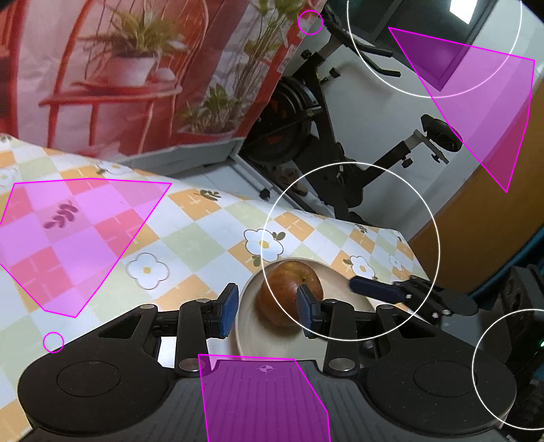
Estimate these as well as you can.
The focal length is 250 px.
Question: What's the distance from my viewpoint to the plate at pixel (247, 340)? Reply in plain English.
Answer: The depth is 21.4 cm.

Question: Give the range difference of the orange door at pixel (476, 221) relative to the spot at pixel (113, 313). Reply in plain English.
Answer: Around 43.5 cm deeper.

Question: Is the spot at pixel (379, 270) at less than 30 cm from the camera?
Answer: no

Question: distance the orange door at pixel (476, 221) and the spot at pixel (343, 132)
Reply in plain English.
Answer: Best guess: 88.9 cm.

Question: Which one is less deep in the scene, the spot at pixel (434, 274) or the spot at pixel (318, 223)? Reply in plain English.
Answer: the spot at pixel (318, 223)

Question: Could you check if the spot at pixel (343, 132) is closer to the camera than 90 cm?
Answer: no

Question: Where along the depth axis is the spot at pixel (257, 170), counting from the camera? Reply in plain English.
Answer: The spot at pixel (257, 170) sits about 132.6 cm away.

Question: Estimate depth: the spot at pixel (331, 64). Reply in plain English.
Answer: Its depth is about 118.6 cm.

